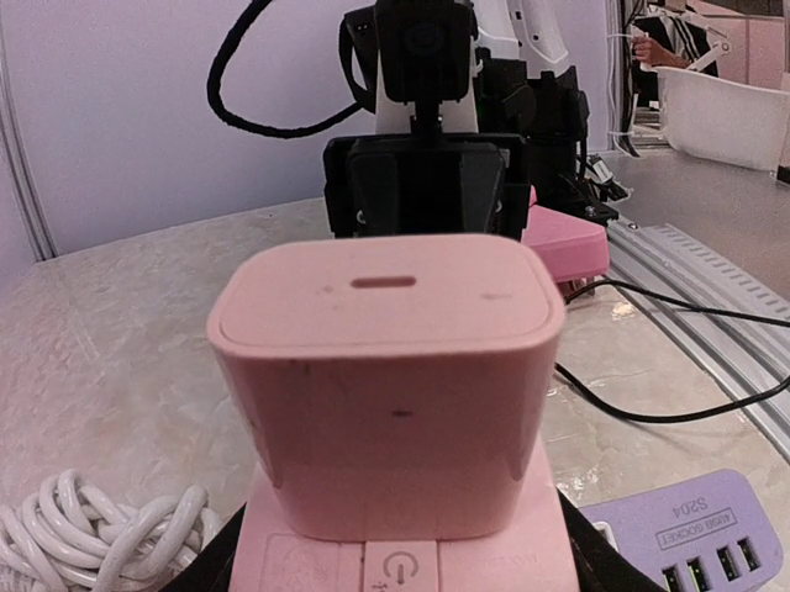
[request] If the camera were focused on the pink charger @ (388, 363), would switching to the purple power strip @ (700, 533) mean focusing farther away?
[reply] yes
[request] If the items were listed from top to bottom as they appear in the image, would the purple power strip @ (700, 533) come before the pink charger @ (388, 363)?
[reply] no
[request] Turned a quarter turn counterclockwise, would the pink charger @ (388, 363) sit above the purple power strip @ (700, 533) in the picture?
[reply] no
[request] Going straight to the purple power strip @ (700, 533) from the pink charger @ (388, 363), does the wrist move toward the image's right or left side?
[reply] right
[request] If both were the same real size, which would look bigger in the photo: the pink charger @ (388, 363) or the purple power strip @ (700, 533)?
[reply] the pink charger
